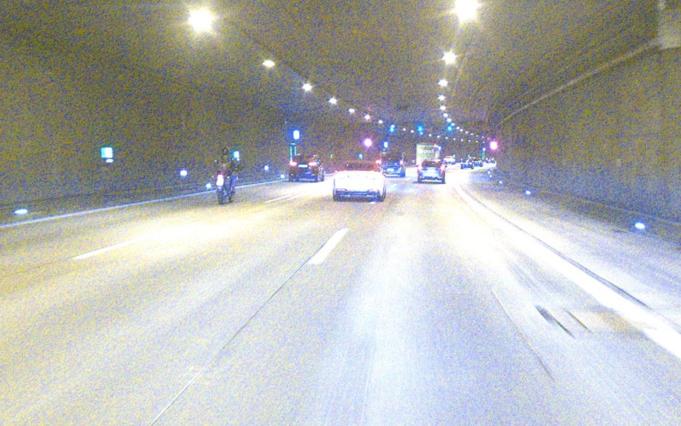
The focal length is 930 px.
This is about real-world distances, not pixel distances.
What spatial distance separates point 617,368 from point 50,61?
76.2ft

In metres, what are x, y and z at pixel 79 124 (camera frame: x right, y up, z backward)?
(-7.95, 2.59, -29.31)

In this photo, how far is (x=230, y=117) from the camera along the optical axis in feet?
169

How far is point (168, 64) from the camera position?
35774mm

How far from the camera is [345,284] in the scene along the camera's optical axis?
450 inches

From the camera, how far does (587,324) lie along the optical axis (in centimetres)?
866

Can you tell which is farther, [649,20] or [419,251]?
[649,20]

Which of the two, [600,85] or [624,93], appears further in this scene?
[600,85]

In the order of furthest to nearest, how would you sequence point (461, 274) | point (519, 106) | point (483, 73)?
1. point (519, 106)
2. point (483, 73)
3. point (461, 274)

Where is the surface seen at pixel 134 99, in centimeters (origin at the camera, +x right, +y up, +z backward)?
(-748, 398, -3485)

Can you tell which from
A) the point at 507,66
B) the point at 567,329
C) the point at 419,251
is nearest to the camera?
the point at 567,329

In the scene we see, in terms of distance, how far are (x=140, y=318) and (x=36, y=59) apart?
18.9 metres

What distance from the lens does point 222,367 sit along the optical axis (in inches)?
274

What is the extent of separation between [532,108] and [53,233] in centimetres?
3277

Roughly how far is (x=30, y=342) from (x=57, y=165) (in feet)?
67.4

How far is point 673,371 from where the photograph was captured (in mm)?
6649

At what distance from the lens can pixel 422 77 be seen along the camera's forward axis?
42849 mm

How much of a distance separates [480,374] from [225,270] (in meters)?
6.65

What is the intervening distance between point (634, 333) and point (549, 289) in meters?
2.62

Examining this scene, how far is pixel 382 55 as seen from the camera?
1332 inches

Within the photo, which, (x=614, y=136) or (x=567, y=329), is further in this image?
(x=614, y=136)

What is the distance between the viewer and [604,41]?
25.2 m

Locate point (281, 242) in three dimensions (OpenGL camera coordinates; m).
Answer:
(-1.05, -0.50, -16.99)
